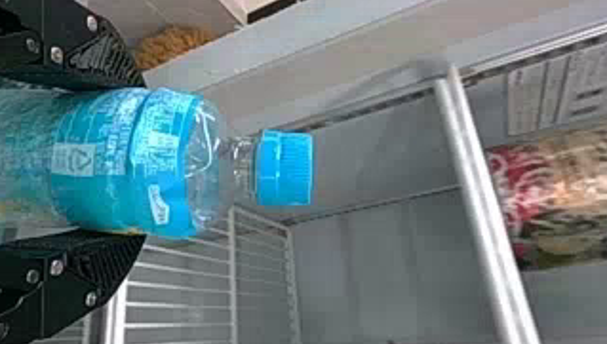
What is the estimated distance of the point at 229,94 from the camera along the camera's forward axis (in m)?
0.299

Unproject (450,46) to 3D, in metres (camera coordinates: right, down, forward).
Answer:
(0.094, -0.081, 0.270)

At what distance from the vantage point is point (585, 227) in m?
0.247

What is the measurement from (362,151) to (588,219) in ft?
0.669

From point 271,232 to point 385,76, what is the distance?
392 mm

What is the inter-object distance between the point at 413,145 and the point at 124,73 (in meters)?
0.312

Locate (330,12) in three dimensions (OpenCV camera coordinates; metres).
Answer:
(0.016, -0.101, 0.258)

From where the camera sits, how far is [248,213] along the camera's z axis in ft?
1.844

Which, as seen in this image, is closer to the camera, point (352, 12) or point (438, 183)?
point (352, 12)

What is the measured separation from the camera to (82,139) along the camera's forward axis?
0.135 meters

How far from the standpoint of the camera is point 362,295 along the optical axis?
60.5 cm

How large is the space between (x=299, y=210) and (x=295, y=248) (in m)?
0.087

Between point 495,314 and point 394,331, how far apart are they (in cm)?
39.1

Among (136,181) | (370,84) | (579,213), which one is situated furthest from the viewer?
(370,84)

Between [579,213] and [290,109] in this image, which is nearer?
[579,213]

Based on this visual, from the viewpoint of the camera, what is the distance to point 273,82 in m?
0.289

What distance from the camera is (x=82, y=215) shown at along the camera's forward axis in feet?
0.466

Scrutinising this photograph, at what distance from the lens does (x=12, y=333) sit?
0.341 feet

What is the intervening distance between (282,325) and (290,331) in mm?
15

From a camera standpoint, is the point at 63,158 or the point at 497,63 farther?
the point at 497,63

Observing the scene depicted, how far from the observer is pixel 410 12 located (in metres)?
0.237

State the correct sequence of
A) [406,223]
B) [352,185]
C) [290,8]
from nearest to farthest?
[290,8], [352,185], [406,223]

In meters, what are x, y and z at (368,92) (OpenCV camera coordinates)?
(0.048, -0.061, 0.314)
